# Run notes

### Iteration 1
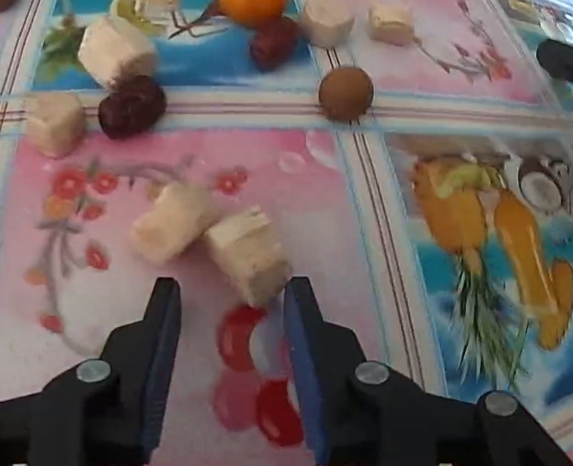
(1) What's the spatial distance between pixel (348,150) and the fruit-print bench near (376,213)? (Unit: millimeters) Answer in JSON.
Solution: {"result_mm": 28}
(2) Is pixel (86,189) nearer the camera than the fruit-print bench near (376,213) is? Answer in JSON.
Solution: {"result": true}
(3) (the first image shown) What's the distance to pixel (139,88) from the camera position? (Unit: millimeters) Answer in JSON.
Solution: {"result_mm": 139}
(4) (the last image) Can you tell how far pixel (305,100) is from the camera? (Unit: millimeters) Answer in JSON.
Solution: {"result_mm": 173}

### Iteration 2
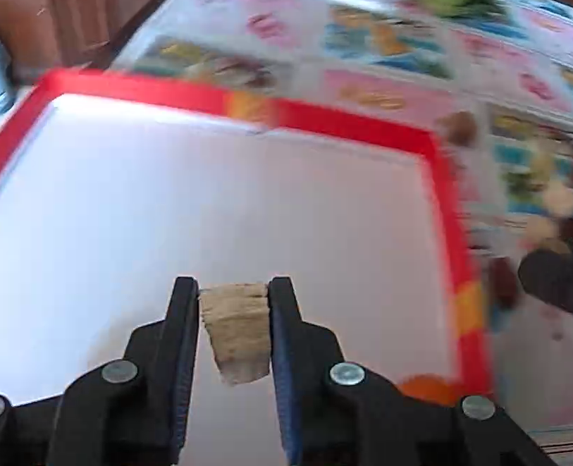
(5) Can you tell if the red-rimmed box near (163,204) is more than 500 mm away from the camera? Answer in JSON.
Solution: {"result": false}

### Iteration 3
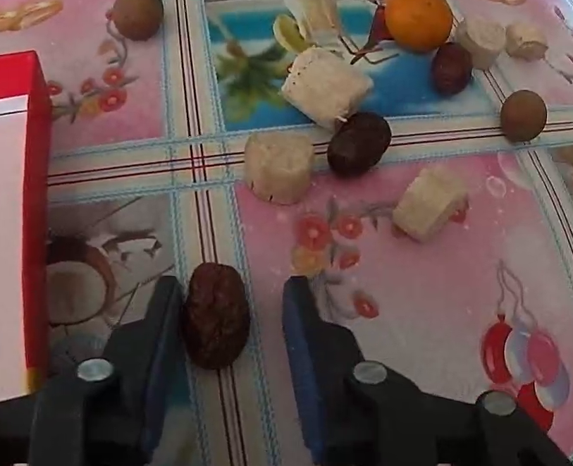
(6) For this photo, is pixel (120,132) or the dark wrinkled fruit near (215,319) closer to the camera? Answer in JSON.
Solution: {"result": "dark wrinkled fruit near (215,319)"}
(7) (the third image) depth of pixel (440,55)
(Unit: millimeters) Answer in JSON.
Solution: {"result_mm": 171}

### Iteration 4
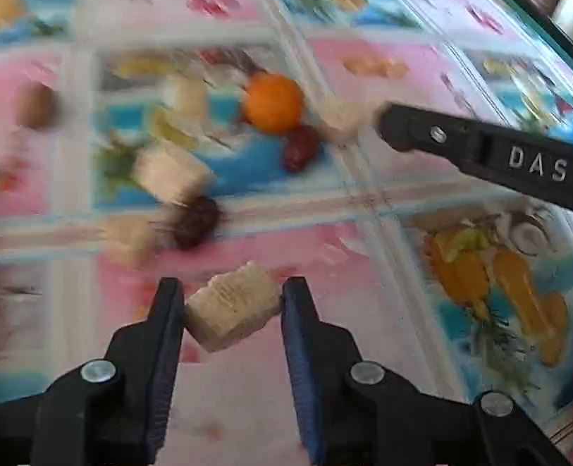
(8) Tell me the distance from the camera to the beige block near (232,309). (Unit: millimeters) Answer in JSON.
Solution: {"result_mm": 108}
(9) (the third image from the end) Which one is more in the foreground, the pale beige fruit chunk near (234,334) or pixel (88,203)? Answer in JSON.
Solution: {"result": "pale beige fruit chunk near (234,334)"}
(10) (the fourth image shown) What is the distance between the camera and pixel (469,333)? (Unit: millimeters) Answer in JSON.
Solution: {"result_mm": 187}

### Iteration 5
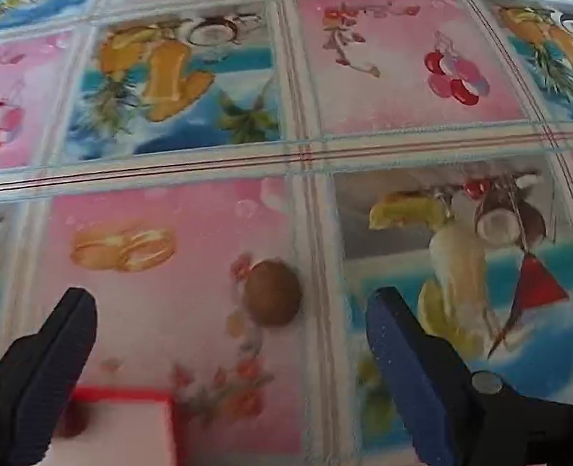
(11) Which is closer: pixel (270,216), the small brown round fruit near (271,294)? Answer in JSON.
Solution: {"result": "small brown round fruit near (271,294)"}
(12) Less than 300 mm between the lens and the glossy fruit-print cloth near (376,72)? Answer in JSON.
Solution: {"result": true}
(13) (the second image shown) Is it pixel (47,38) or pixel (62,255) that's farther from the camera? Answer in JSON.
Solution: {"result": "pixel (47,38)"}

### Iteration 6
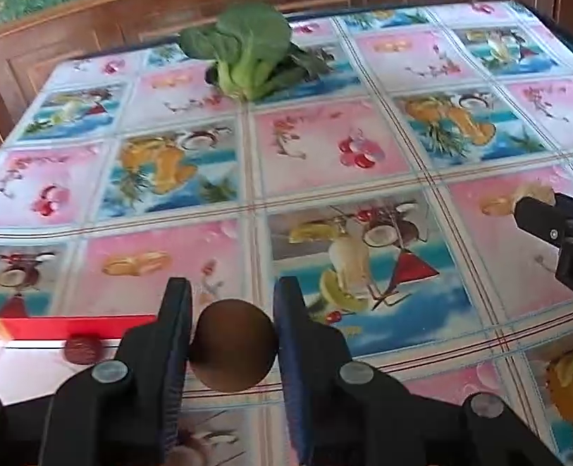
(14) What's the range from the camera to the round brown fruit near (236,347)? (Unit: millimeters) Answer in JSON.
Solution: {"result_mm": 111}
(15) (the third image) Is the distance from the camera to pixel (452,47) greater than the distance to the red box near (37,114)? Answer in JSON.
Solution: {"result": true}
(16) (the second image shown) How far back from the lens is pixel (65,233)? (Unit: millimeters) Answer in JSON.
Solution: {"result_mm": 200}
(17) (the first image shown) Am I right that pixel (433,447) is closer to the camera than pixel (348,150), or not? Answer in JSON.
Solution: {"result": true}
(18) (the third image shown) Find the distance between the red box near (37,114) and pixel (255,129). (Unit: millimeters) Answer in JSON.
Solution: {"result_mm": 79}
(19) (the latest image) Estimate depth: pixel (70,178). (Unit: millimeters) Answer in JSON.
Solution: {"result_mm": 386}
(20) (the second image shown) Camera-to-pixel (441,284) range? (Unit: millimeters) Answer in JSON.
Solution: {"result_mm": 217}
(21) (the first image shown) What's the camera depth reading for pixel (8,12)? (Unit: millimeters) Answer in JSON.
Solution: {"result_mm": 159}
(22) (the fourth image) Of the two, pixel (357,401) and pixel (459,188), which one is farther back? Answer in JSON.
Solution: {"result": "pixel (459,188)"}
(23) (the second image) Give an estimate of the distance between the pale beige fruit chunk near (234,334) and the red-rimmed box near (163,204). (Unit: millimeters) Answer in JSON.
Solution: {"result_mm": 134}
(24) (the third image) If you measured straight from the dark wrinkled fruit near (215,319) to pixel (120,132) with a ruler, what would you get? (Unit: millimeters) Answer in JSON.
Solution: {"result_mm": 83}
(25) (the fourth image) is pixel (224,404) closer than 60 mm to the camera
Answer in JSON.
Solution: {"result": false}
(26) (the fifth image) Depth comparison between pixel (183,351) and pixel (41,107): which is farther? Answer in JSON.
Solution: {"result": "pixel (41,107)"}
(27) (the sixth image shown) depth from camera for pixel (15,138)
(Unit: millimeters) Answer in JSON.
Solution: {"result_mm": 441}
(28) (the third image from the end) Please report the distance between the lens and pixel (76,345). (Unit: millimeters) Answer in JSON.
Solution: {"result_mm": 150}
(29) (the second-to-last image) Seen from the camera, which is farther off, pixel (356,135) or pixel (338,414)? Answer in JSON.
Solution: {"result": "pixel (356,135)"}
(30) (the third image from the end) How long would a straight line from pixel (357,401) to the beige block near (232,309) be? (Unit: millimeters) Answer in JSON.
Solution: {"result_mm": 43}
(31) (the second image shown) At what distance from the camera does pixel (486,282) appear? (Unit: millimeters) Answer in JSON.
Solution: {"result_mm": 231}
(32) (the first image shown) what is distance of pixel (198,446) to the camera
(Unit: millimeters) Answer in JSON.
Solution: {"result_mm": 112}
